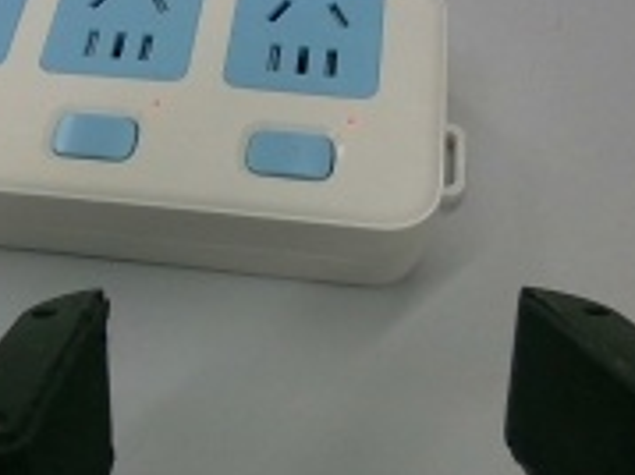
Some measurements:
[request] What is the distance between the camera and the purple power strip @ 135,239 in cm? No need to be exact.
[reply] Not in this picture.
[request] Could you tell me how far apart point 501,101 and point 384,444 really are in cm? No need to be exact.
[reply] 10
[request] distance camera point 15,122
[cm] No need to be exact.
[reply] 17
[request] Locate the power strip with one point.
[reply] 83,97
